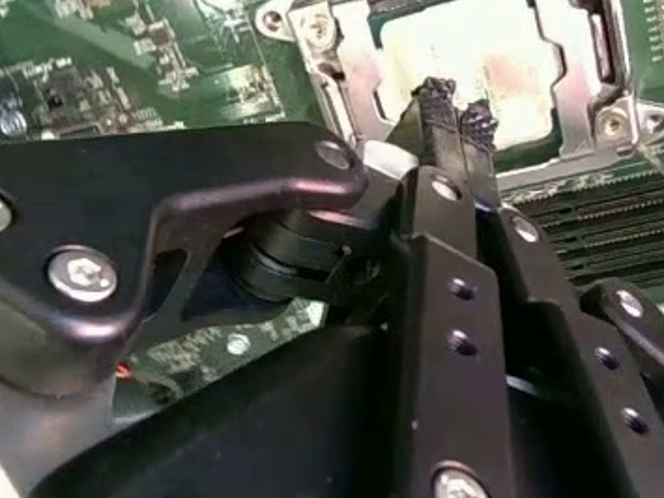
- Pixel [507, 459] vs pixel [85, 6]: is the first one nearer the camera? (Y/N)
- Y.
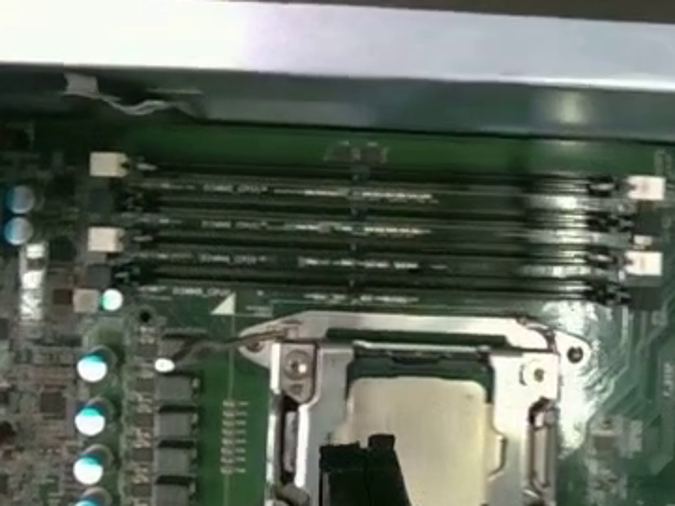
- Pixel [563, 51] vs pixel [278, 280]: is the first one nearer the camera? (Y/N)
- Y.
